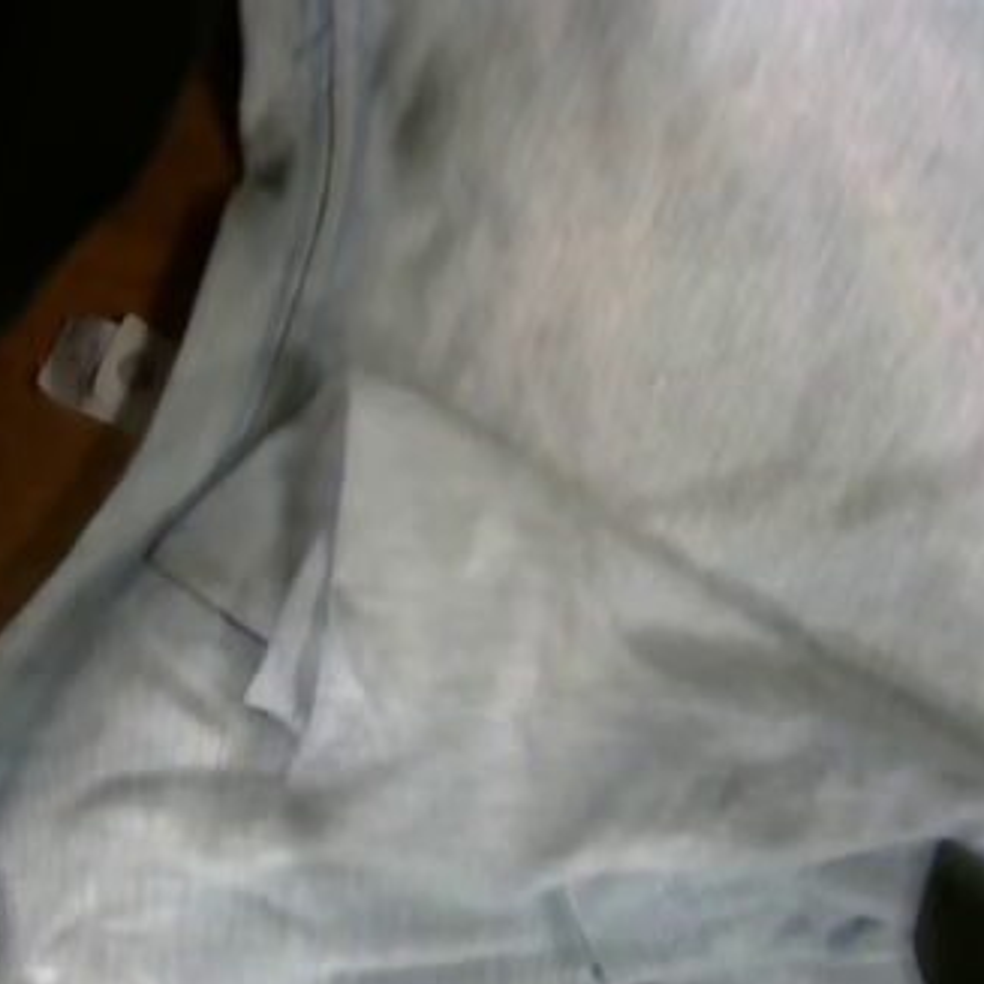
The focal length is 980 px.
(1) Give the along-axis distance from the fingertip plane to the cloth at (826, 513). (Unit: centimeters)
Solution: 10.3
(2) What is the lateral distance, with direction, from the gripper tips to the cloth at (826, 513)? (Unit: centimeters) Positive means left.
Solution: -7.2
